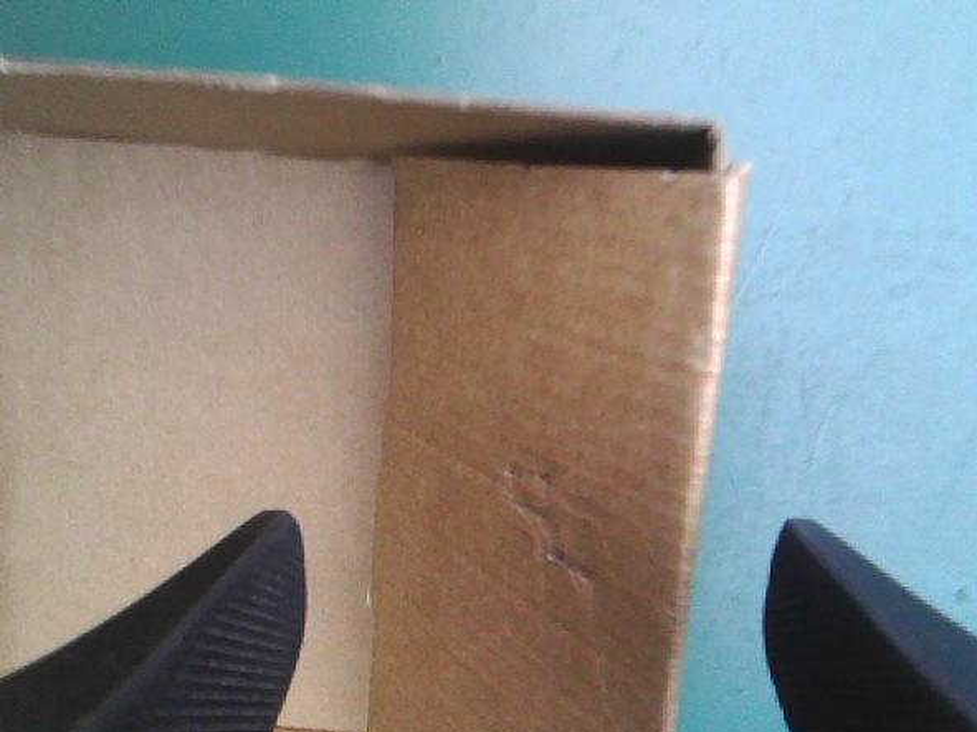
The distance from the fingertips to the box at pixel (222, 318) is 16.9 cm.
